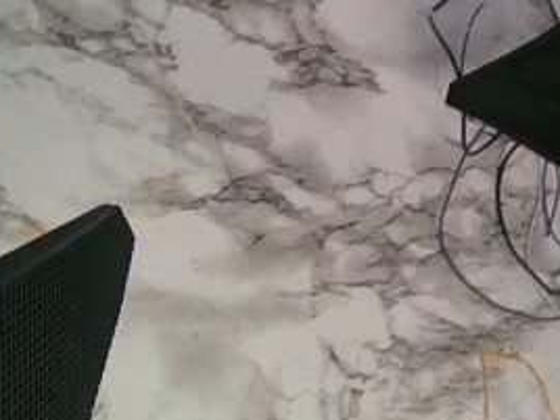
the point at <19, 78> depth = 30.1 cm.
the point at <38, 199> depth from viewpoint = 30.0 cm.
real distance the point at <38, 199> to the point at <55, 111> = 3.3 cm.
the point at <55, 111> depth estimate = 30.8 cm.
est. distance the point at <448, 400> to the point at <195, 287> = 15.4 cm.
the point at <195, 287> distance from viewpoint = 33.3 cm.
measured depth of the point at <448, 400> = 41.2 cm.
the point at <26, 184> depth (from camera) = 29.8 cm.
